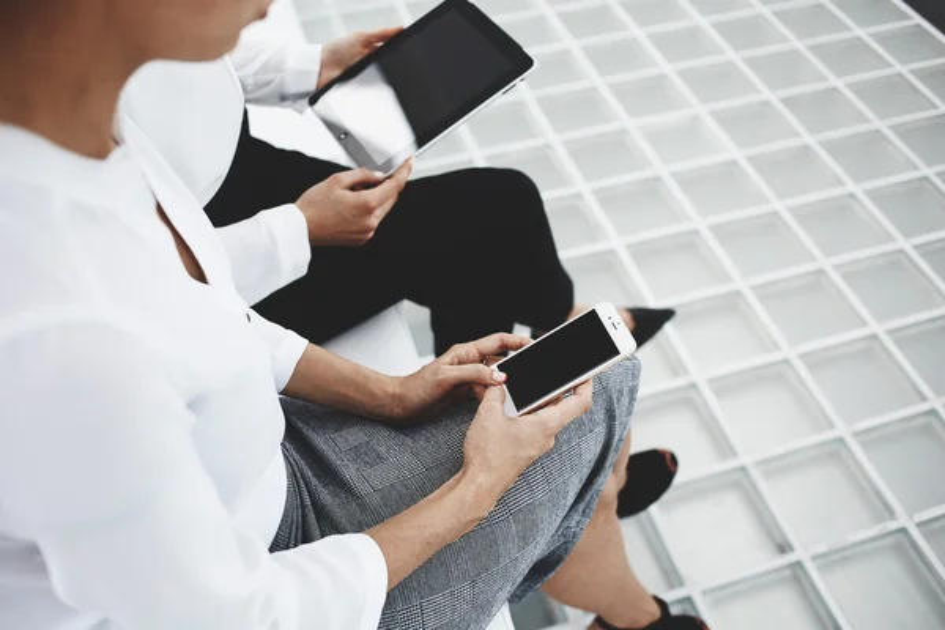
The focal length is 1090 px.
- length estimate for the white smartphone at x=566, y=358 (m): 0.14
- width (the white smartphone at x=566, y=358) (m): 0.06
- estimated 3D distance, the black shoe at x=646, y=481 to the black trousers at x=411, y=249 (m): 0.43
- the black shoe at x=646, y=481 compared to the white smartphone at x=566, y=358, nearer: white smartphone
